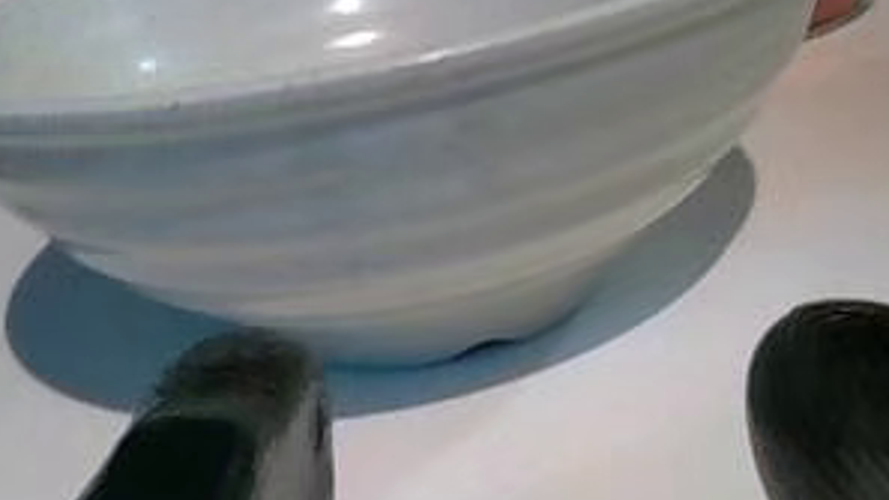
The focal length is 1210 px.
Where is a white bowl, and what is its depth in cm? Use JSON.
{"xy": [369, 121], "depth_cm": 14.0}
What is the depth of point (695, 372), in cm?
19.4
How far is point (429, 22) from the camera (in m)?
0.28
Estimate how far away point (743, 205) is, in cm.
24.7
